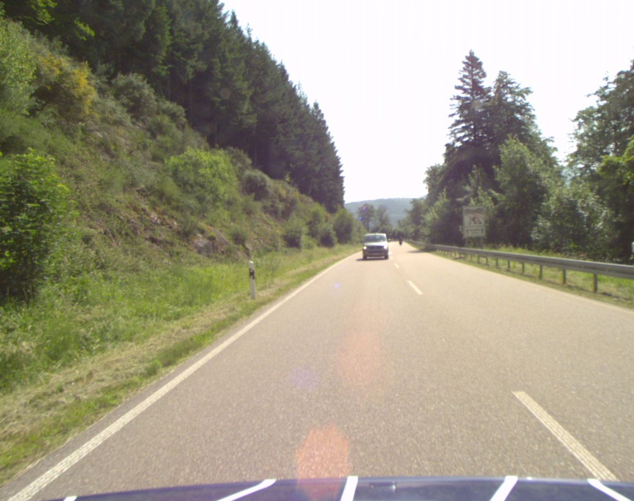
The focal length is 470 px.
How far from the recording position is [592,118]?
55613mm

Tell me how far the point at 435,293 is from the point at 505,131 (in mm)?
53612

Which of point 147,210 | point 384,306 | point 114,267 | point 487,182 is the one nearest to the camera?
point 384,306

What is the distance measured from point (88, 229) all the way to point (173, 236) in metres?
6.19

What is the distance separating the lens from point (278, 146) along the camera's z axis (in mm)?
74586

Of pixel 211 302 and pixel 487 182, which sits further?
pixel 487 182

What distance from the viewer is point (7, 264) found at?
9.48 meters

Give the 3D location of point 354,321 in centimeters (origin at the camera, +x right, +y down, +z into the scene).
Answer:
(80, 144, 947)

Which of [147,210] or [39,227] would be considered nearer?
[39,227]

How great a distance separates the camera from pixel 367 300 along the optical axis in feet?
41.2

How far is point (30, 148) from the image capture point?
1465 centimetres

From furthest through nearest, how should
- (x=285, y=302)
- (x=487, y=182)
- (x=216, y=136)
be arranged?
1. (x=216, y=136)
2. (x=487, y=182)
3. (x=285, y=302)

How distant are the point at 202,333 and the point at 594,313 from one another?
25.7ft

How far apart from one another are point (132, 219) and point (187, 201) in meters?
7.48

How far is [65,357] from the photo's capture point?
7534 millimetres

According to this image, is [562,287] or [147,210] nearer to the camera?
[562,287]

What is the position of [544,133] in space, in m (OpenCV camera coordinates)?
(36.28, -18.50, 71.24)

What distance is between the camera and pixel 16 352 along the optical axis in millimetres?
7597

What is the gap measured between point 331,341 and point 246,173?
1982 inches

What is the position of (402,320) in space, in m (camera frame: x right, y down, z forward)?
(1.75, 1.38, 9.28)

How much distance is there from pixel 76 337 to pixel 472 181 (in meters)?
52.2

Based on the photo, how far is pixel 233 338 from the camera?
27.6ft

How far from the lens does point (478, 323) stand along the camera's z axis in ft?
28.3
